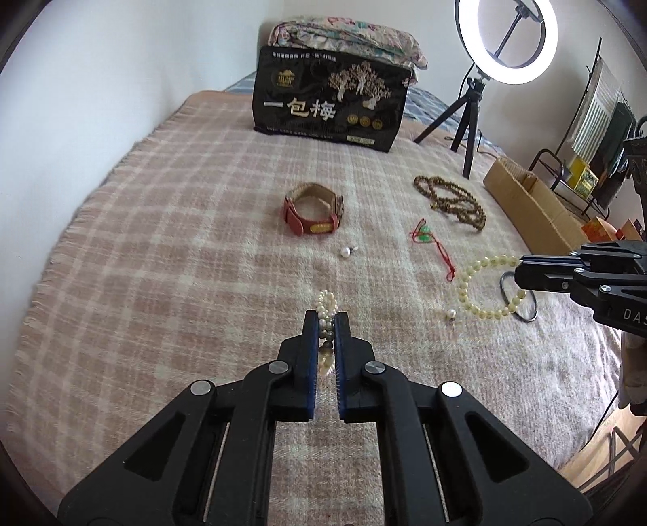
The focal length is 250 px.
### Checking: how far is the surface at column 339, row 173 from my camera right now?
0.312 metres.

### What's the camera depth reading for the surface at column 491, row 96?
1.297 metres.

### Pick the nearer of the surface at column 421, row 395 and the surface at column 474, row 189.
The surface at column 421, row 395.

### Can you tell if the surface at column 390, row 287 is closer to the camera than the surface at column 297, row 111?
Yes.

